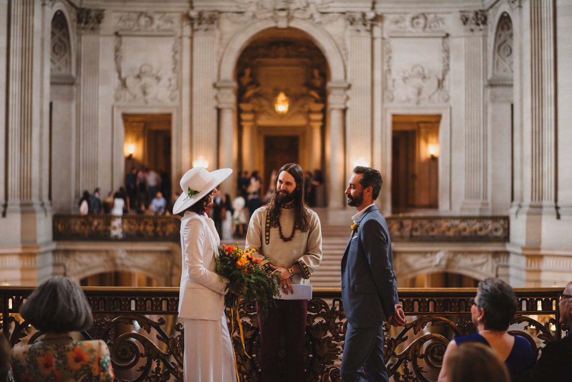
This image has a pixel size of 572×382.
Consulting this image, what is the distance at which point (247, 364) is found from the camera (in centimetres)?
488

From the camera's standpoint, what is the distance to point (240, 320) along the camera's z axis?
4.64 m

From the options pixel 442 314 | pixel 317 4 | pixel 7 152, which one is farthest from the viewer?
pixel 317 4

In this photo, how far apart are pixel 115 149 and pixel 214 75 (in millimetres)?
4371

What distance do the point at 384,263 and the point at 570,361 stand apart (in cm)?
132

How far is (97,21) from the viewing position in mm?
20328

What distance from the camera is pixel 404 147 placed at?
1147 inches

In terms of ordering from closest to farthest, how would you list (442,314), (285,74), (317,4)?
(442,314) → (317,4) → (285,74)

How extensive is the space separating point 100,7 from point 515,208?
1523 centimetres

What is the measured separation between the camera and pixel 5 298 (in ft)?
16.6

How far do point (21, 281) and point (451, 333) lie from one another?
11631 millimetres

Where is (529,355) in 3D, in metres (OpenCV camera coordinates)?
(1.32, 0.89, 3.15)

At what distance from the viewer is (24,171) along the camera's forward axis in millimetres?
15055

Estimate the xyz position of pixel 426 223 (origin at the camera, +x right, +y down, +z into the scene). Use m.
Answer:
(4.21, 0.96, 17.44)

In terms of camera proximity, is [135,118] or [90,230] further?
[135,118]

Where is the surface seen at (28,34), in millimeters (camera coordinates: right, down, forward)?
(-6676, -4068, 15078)

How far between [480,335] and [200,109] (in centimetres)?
1843

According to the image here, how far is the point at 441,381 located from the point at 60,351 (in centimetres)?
198

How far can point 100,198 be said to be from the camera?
20.4 m

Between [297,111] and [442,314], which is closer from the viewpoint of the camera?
[442,314]

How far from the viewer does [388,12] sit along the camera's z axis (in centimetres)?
2075

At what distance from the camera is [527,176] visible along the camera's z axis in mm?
15789

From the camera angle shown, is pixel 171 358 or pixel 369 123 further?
pixel 369 123
